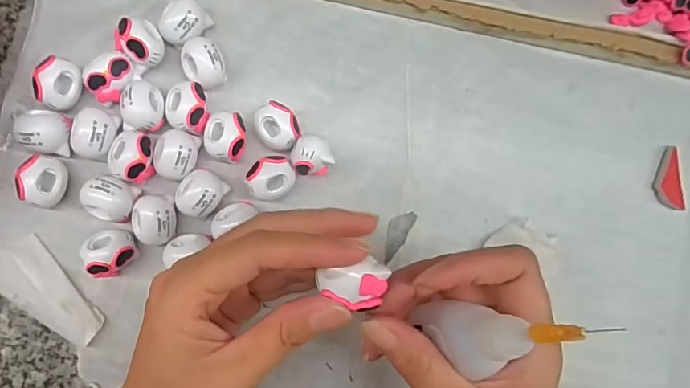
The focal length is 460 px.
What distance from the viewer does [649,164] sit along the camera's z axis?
309 mm

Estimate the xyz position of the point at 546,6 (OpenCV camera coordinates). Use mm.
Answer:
(113, -107, 287)

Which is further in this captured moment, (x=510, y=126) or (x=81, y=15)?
(x=510, y=126)

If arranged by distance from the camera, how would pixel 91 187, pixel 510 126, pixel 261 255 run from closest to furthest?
pixel 261 255, pixel 91 187, pixel 510 126

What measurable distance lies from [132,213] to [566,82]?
0.26 meters

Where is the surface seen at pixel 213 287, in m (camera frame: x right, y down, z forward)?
(-0.047, 0.033, 0.156)

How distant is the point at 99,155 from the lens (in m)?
0.21

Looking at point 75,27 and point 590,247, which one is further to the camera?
point 590,247

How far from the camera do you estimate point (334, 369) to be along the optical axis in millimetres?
242

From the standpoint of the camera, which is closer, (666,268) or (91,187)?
(91,187)

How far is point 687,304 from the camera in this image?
0.999ft

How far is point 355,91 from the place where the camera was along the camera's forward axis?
0.27 metres

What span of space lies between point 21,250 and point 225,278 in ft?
0.42

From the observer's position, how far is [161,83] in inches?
9.38

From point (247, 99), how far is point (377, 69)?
0.252 feet

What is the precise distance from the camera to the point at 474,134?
0.922 ft

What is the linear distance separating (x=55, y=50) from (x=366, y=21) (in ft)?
0.56

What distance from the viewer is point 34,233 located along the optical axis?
21.1cm

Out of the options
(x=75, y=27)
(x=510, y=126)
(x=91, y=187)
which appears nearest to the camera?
(x=91, y=187)

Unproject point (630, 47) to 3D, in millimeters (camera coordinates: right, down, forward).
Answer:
(166, -85, 299)

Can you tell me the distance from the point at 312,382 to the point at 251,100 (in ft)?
0.52

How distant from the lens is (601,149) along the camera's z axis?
0.30m

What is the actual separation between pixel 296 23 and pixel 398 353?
18.6 cm
